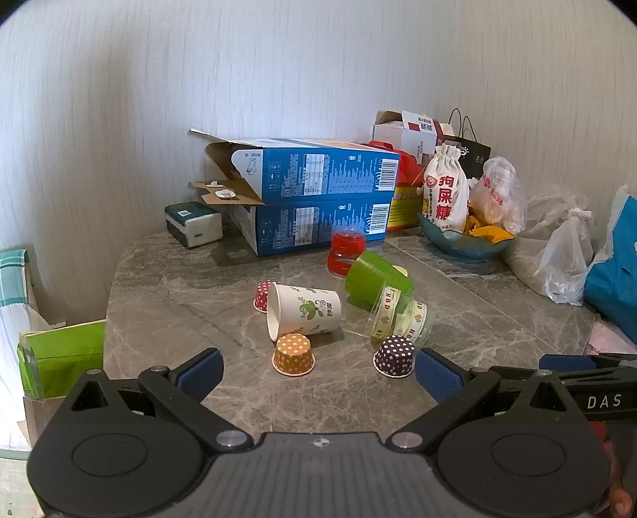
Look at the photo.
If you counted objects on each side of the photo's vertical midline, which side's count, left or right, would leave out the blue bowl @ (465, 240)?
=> left
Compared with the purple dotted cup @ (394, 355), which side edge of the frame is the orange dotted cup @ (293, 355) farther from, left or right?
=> right
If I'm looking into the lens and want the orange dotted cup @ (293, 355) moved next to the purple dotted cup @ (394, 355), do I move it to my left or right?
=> left
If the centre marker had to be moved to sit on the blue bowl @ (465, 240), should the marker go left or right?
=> right
